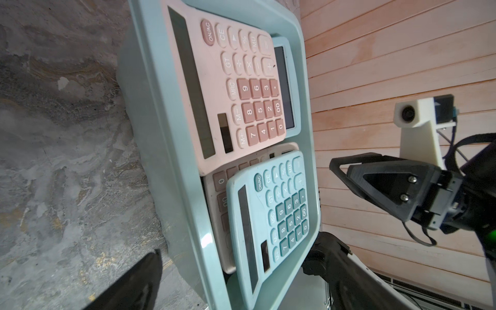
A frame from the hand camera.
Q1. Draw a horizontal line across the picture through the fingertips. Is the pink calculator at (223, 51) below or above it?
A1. above

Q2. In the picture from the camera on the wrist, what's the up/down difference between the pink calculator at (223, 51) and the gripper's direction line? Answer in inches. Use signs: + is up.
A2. +3.9

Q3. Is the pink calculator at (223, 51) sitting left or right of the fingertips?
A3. left

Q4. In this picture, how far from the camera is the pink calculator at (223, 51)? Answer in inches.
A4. 5.9

